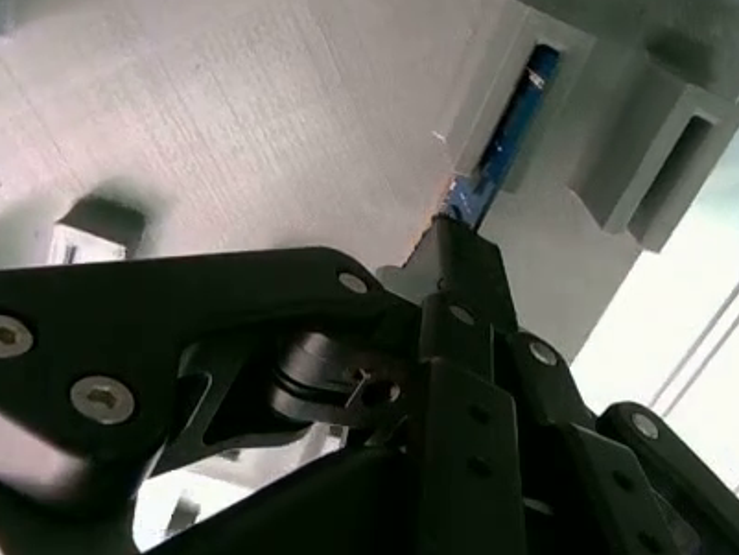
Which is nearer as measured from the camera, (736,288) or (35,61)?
(35,61)

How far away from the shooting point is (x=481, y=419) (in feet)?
0.31

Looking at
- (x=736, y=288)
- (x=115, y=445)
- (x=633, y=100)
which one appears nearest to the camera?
(x=115, y=445)

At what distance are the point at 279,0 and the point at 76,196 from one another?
0.227 ft

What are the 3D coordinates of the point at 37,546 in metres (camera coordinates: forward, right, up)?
(0.071, -0.032, -0.026)

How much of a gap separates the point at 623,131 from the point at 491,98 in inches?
1.48

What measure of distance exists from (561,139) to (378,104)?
0.04 meters

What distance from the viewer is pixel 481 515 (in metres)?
0.08

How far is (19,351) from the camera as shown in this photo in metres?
0.08

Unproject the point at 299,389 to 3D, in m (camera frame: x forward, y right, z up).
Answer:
(0.112, -0.011, -0.017)

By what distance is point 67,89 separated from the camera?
0.565ft

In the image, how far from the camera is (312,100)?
0.17 metres

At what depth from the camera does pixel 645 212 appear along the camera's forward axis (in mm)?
161

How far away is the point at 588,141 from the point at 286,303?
10.0 cm

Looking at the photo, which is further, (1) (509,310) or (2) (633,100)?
(2) (633,100)

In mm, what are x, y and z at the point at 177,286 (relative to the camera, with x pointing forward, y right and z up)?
(98, -25, -1)

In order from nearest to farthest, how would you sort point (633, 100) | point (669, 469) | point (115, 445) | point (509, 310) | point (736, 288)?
point (115, 445) → point (669, 469) → point (509, 310) → point (633, 100) → point (736, 288)

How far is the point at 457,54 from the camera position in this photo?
0.17 m

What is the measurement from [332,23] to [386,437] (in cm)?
10.2

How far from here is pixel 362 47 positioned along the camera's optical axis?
0.17m

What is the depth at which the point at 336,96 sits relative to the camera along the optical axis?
0.17m

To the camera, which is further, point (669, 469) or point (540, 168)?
point (540, 168)

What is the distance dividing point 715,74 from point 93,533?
0.528 feet
